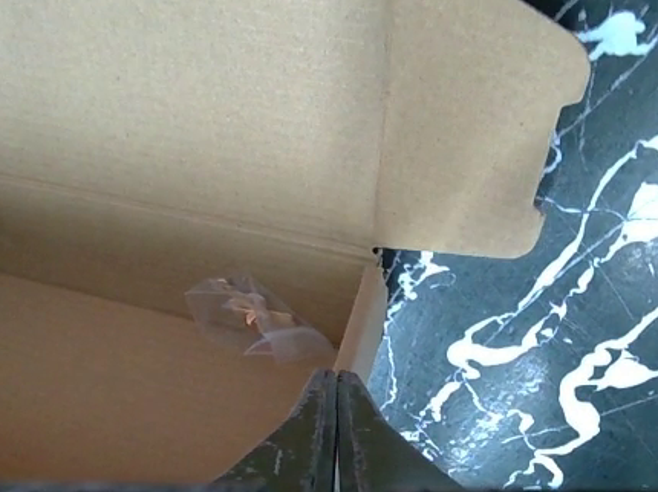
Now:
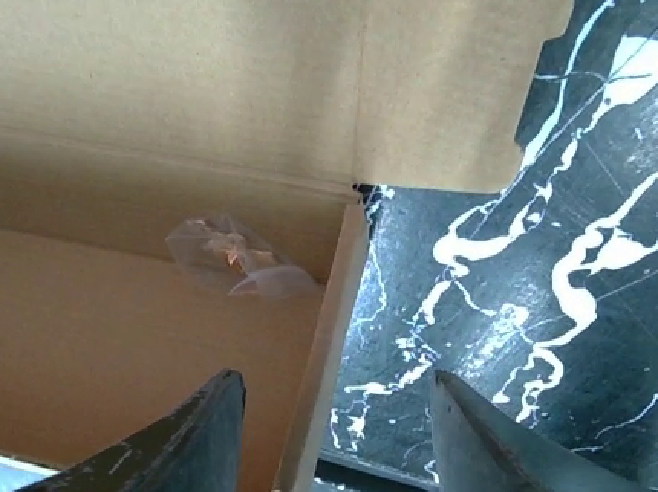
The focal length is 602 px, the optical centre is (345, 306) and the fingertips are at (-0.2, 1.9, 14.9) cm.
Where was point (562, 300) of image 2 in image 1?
[567, 411]
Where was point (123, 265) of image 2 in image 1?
[141, 319]
